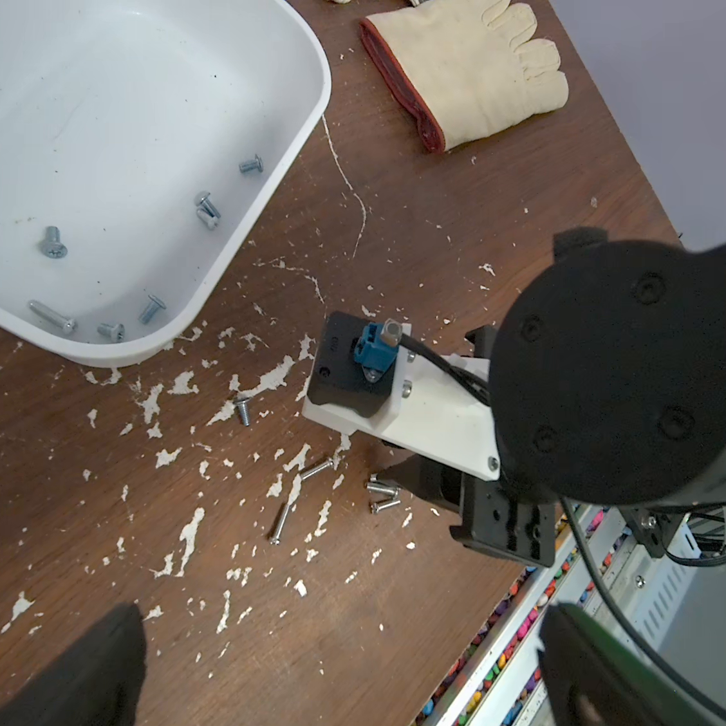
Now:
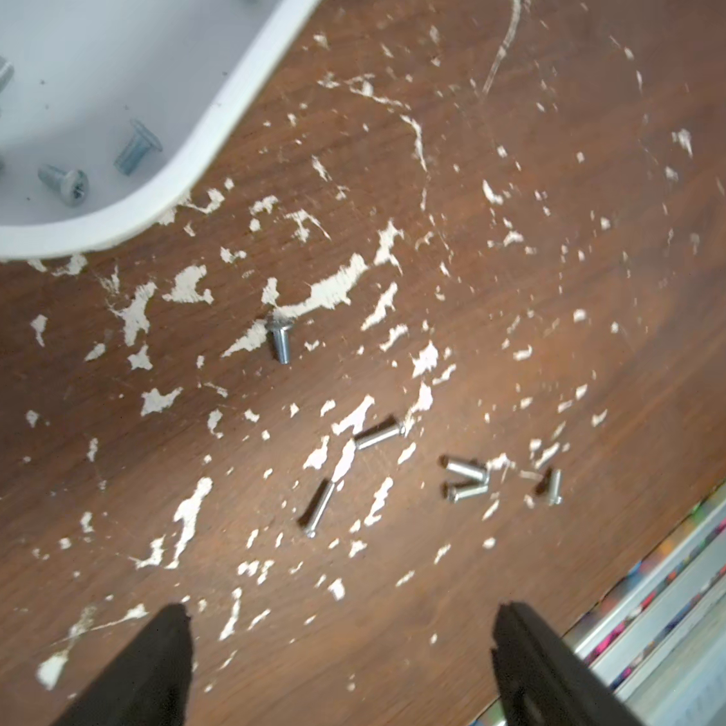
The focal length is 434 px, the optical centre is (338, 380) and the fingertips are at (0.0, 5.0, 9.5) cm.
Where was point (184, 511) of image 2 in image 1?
[186, 533]
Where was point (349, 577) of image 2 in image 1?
[308, 578]
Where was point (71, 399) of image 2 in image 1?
[111, 460]
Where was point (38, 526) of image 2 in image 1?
[89, 549]
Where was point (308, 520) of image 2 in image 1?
[273, 534]
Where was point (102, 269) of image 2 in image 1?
[130, 378]
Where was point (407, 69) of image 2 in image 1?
[304, 251]
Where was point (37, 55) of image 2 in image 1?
[95, 268]
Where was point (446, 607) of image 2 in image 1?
[386, 600]
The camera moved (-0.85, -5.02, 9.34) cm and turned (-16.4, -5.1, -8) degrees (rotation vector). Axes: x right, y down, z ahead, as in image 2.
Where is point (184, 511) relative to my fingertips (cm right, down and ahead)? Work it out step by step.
In image 1: (186, 533)
Lens distortion: small
Corrected for the turn = (186, 533) rotated by (16.4, 5.1, 8) degrees = (225, 383)
Parallax in y = 383 - 511 = -128 px
Pixels from centre = 383 - 380 = 3 px
Depth = (focal length * move down - pixels from centre * move ahead) / parallax = (434 * (-5.02) - 3 * 9.34) / (-128) = (-2178.68 - 28.02) / (-128) = -2206.7 / (-128) = 17.2 cm
Right of the camera ~ -6.1 cm
Down from the camera ~ 4.9 cm
Offset = (right, down, depth) - fingertips = (-6.1, 4.9, 17.2) - (0.0, 5.0, 9.5) = (-6.1, -0.1, 7.7) cm
Between the fingers? no
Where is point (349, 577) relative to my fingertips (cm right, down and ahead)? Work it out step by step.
In image 1: (308, 578)
Lens distortion: small
Corrected for the turn = (308, 578) rotated by (16.4, 5.1, 8) degrees = (331, 439)
Parallax in y = 439 - 577 = -138 px
Pixels from centre = 439 - 380 = 59 px
Depth = (focal length * move down - pixels from centre * move ahead) / parallax = (434 * (-5.02) - 59 * 9.34) / (-138) = (-2178.68 - 551.06) / (-138) = -2729.74 / (-138) = 19.8 cm
Right of the camera ~ 0.5 cm
Down from the camera ~ 8.4 cm
Offset = (right, down, depth) - fingertips = (0.5, 8.4, 19.8) - (0.0, 5.0, 9.5) = (0.5, 3.4, 10.3) cm
Between the fingers? no
